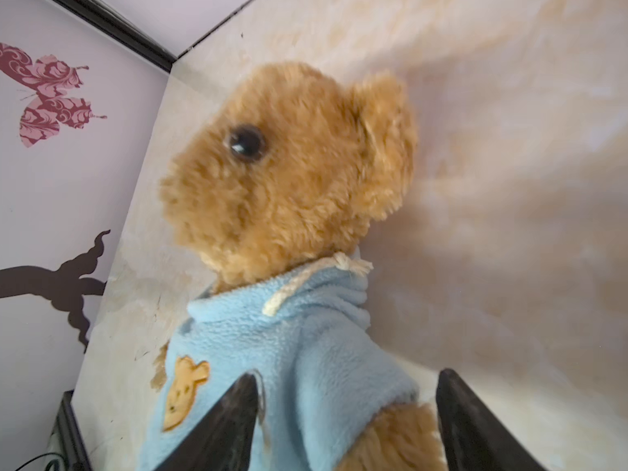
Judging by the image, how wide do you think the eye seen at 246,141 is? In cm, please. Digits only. 1.7
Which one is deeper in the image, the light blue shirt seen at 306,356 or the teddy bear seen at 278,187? teddy bear
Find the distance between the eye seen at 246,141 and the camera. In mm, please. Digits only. 131
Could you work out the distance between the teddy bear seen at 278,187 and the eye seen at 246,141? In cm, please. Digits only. 2.5
